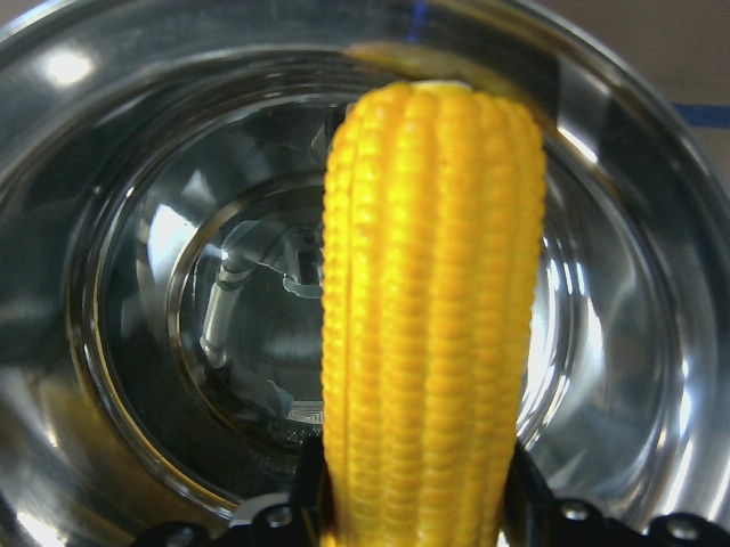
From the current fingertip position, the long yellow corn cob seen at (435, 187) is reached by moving 0.0 cm right, 8.0 cm up and 5.3 cm back.
